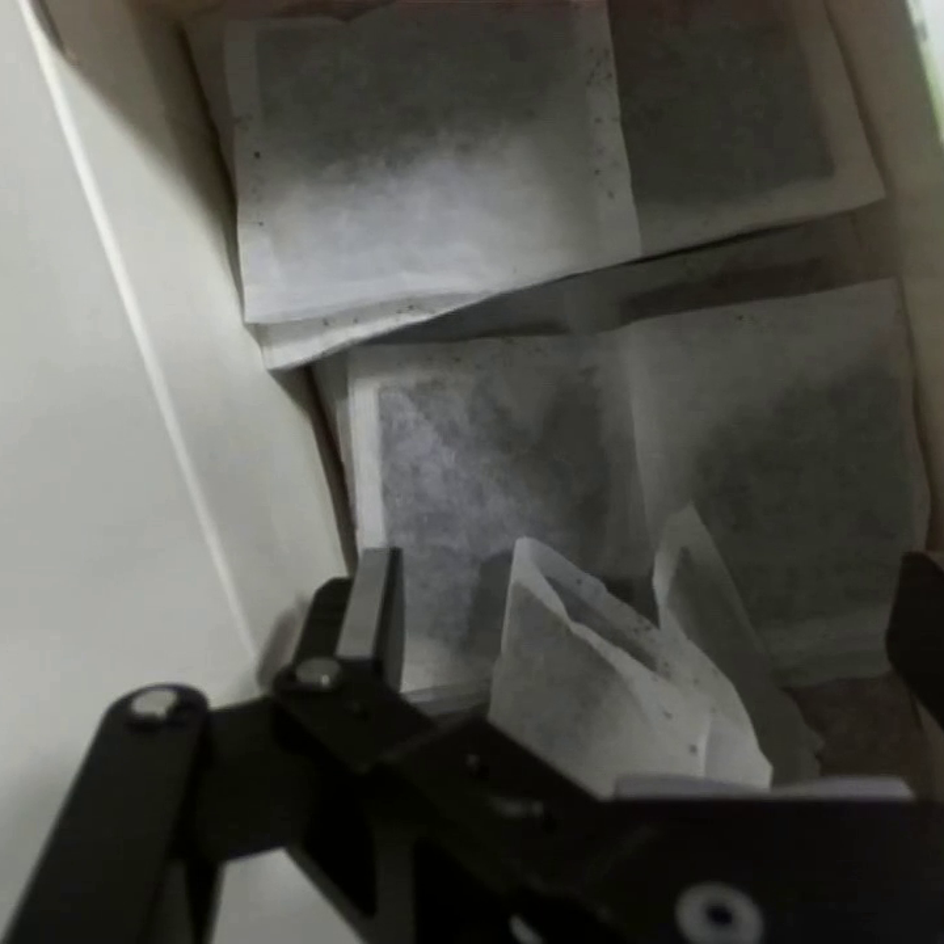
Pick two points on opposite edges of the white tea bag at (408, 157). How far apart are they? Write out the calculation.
True size ≈ 7.9 cm
Endpoints: (235, 175), (620, 137)
Size in the image = √((620 − 235)² + (175 − 137)²) = 387 px
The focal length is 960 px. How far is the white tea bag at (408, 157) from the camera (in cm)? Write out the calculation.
Distance from the camera = focal length × true size / size in the image = 960 × 7.9 / 387 = 19.6 cm
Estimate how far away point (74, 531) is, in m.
0.154
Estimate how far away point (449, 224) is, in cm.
18.8
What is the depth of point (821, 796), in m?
0.101
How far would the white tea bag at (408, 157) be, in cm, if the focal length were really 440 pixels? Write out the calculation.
Distance from the camera = focal length × true size / size in the image = 440 × 7.9 / 387 = 9.0 cm
